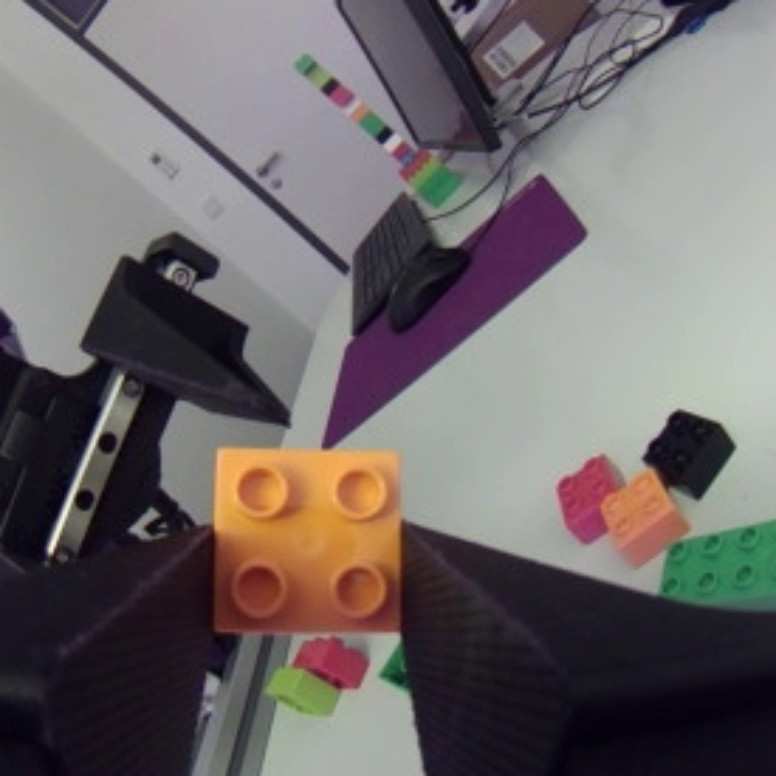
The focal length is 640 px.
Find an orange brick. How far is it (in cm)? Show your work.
Pixel: (306, 543)
Edge pixels: (307, 450), (307, 633)
Apparent size = 633 − 450 = 183 px
Actual size ≈ 3.2 cm
Distance = focal length × actual size / apparent size = 640 × 3.2 / 183 = 11.2 cm
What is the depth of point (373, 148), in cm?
246.4
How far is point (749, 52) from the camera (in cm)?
46.2
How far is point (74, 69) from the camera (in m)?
2.446
